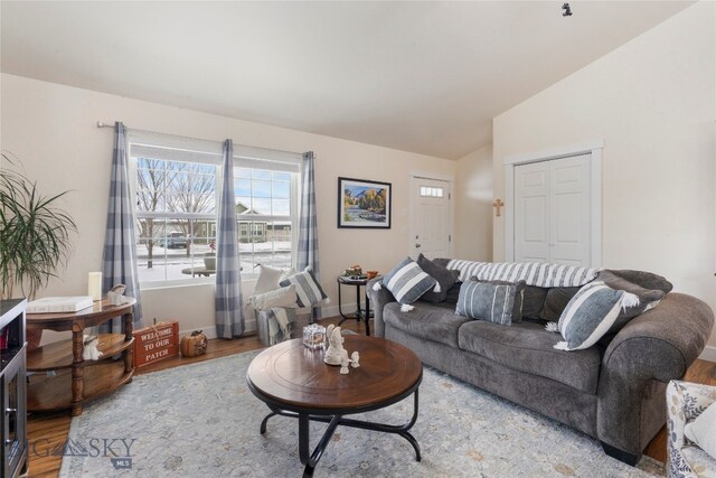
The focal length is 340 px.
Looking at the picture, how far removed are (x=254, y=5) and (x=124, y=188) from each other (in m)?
1.86

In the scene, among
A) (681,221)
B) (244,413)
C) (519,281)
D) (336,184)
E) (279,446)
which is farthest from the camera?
(336,184)

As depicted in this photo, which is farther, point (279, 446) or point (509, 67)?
point (509, 67)

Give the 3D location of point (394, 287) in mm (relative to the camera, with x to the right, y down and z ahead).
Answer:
(323, 428, 3014)

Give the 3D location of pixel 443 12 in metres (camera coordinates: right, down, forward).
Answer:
(0.64, -1.69, 2.54)

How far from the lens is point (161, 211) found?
10.9 ft

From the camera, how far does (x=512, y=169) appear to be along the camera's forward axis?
4.30m

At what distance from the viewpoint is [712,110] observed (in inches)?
113

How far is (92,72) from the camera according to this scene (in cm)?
266

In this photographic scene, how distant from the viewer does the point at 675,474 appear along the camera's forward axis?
113cm

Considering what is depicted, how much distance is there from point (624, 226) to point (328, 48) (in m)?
3.30

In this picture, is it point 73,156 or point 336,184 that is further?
point 336,184

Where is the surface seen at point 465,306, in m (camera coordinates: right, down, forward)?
(0.81, 0.50, 2.54)

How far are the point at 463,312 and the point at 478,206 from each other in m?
3.17

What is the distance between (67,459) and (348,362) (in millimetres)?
1440

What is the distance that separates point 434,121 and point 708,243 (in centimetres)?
289

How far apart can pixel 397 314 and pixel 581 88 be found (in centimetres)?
315

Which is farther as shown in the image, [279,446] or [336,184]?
[336,184]

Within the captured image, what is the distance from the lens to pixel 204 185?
3529 mm

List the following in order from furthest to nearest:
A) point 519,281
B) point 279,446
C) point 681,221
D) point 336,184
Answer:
point 336,184 → point 681,221 → point 519,281 → point 279,446

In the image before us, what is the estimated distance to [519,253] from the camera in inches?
168

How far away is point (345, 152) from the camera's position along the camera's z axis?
4.48 m

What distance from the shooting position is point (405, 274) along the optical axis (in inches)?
119
